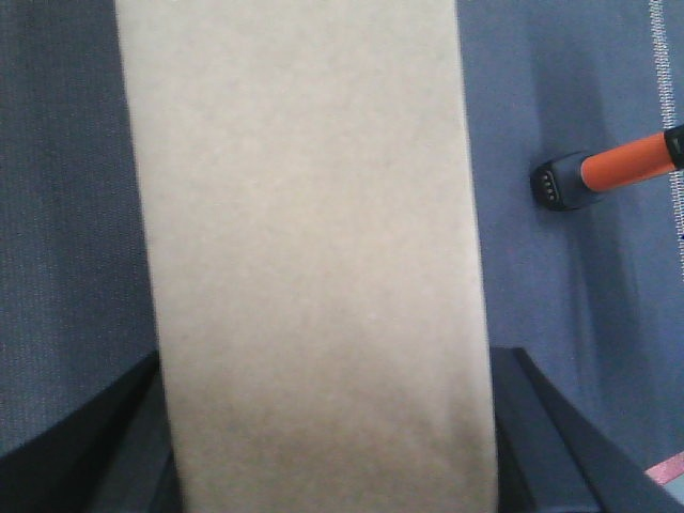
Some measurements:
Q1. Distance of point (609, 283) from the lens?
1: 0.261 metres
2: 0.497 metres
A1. 2

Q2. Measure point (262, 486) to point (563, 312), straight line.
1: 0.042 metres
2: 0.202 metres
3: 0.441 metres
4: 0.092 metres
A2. 3

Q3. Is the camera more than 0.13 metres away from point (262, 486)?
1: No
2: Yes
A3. 1

